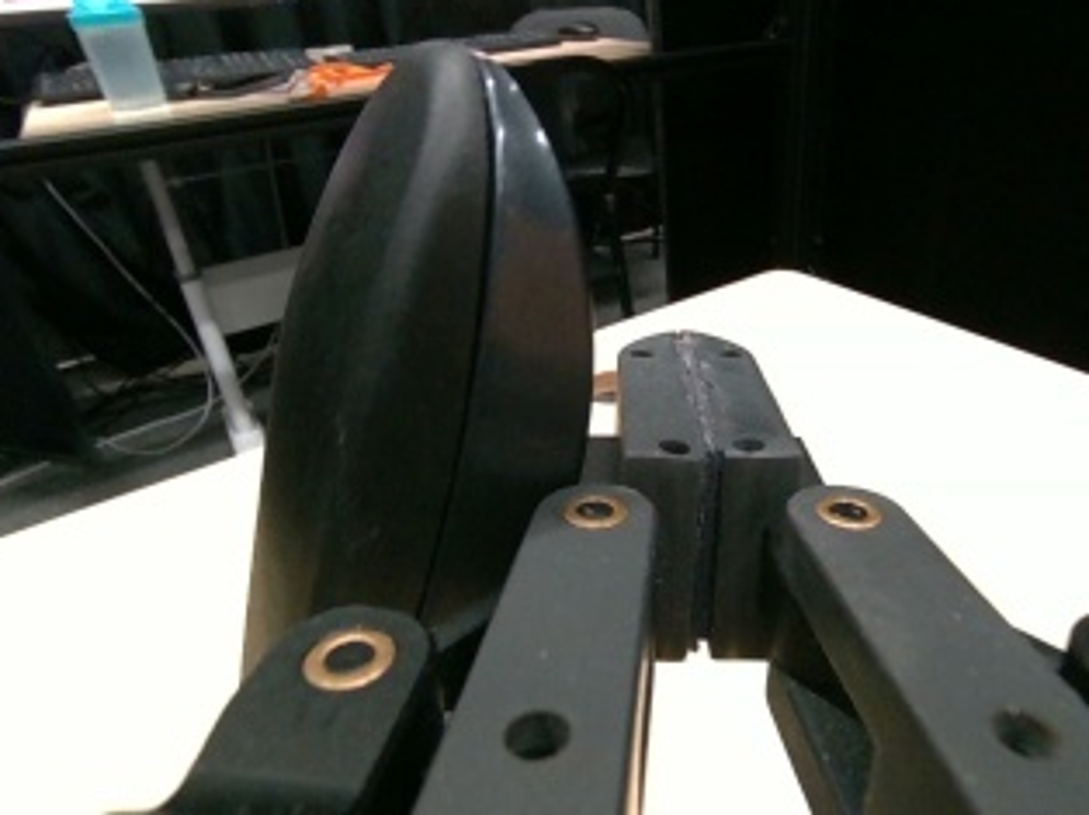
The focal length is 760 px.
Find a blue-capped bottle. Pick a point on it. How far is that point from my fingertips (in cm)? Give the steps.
Where the fingertips would meet: pixel (694, 412), depth: about 11.2 cm
Blue-capped bottle: pixel (112, 50), depth: about 107.1 cm
Ahead = object depth - fingertip depth = 107.1 - 11.2 = 95.9 cm
Right of the fingertips: about -74.9 cm
Down from the fingertips: about -50.3 cm
Distance = sqrt(ahead^2 + right^2 + down^2) = sqrt(95.9^2 + (-74.9)^2 + (-50.3)^2) = 131.7 cm
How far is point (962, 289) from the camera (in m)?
1.244
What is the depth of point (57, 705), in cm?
31.6
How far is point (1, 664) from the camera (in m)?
0.337
